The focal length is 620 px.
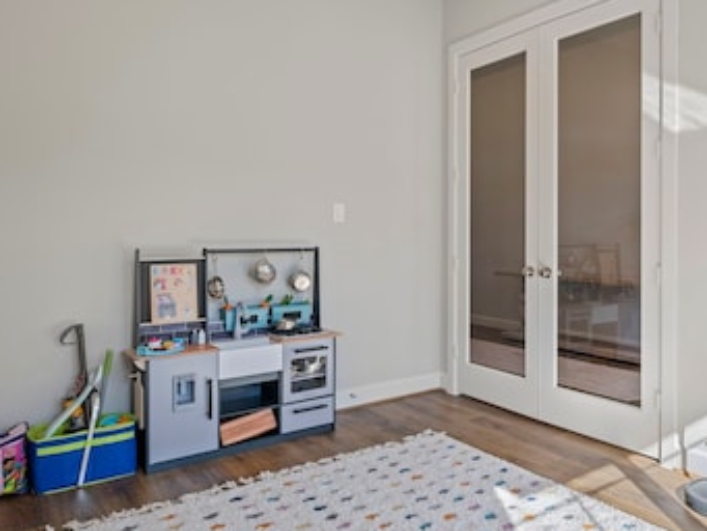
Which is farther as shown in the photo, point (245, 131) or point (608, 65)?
point (245, 131)

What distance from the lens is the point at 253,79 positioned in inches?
144

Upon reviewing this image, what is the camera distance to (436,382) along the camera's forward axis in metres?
4.42

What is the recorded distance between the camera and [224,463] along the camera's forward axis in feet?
10.5

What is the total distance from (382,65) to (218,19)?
3.58ft

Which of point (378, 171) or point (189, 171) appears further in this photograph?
point (378, 171)

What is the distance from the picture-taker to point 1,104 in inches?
121

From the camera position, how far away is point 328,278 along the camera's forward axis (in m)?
3.98

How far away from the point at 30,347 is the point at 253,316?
1042 millimetres

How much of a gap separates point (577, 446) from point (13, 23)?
11.2 feet

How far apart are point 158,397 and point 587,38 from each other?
9.43 feet

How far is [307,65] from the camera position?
3834 mm

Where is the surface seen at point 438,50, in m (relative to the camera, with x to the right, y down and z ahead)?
(0.62, -1.54, 4.33)

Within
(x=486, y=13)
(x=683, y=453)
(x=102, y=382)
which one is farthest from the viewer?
(x=486, y=13)

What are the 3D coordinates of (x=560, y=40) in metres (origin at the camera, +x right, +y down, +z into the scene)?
(1.20, -1.30, 3.37)

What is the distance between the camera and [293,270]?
12.5ft

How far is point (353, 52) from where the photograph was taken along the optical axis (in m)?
3.99

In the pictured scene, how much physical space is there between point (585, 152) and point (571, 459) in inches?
64.3

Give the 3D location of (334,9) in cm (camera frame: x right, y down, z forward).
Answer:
(-10, -162, 390)

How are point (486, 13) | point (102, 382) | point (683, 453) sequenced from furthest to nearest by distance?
point (486, 13) > point (102, 382) > point (683, 453)

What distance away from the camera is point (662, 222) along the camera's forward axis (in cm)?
282

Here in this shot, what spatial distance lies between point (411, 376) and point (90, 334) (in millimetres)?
2012
